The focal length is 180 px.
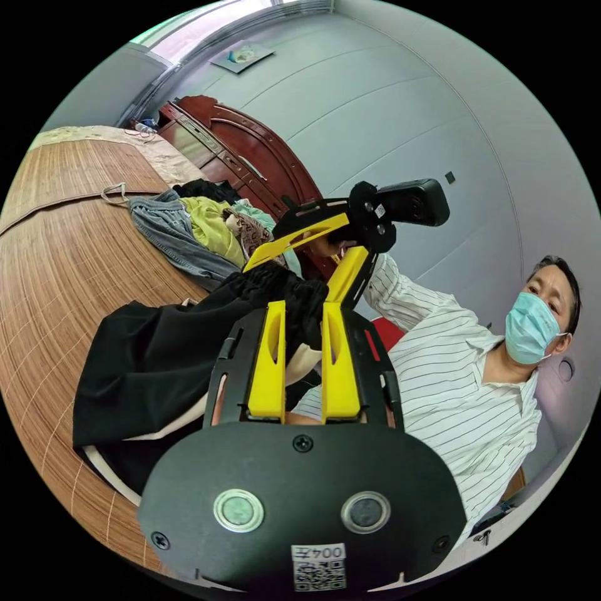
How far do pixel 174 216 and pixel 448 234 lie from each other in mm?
2228

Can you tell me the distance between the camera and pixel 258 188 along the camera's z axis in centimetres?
110.5

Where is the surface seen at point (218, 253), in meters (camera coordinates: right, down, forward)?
(-0.313, -0.195, 0.595)

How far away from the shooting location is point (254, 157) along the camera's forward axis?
1082 mm

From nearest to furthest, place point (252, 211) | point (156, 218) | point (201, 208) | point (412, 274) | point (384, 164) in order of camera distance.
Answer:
point (156, 218), point (201, 208), point (252, 211), point (384, 164), point (412, 274)

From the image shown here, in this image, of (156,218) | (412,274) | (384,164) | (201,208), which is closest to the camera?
(156,218)

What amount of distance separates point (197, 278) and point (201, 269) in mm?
32

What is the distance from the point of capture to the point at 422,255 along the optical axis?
5.068 ft

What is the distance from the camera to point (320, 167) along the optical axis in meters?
1.213

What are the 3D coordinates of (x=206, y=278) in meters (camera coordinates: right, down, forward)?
(-0.322, -0.092, 0.536)

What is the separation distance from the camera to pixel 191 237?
50.5cm

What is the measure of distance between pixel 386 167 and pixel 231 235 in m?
1.471

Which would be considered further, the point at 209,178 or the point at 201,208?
the point at 209,178

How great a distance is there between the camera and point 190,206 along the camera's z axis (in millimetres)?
598

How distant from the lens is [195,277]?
20.80 inches

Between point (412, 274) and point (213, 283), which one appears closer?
point (213, 283)

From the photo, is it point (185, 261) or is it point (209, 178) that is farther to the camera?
point (209, 178)

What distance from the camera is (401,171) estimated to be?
1151mm

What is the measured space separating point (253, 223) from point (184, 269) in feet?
1.152

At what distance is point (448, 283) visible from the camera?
1.682 metres

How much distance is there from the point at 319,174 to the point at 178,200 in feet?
3.861

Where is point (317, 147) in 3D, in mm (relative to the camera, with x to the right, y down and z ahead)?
(118, -1327, 1121)

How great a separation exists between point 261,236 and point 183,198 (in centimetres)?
42.3
